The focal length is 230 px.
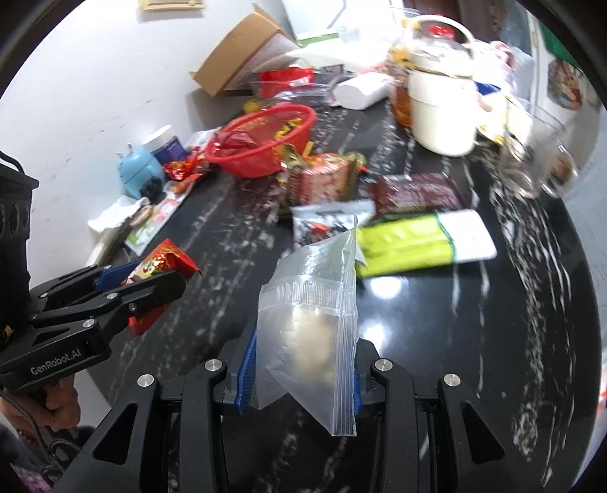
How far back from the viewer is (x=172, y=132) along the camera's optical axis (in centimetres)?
39.9

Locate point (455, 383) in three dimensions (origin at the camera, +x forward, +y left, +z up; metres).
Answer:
(0.060, -0.056, -0.044)

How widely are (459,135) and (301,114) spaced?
24.4cm

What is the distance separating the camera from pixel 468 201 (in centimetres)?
20.3

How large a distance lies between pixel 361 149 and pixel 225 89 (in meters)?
0.402

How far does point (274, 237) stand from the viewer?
0.793ft

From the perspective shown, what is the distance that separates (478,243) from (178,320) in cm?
28.8

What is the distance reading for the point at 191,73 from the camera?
40.9 centimetres

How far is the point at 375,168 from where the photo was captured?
0.270m

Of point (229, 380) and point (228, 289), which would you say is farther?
point (228, 289)

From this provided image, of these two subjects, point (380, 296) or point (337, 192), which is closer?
point (380, 296)

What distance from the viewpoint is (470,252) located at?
152 millimetres

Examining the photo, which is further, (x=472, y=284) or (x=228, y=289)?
(x=228, y=289)

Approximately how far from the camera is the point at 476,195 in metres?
0.204

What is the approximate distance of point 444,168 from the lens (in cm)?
24.2

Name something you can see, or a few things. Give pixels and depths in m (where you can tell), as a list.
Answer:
- yellow-green packet (413,243): 0.179 m
- clear zip bag (314,315)
- brown packet (413,192): 0.197 m
- glass mug (535,159)

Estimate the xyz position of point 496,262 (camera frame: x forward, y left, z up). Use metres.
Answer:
(0.156, -0.179, -0.003)

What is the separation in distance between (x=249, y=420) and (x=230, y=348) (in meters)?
0.097
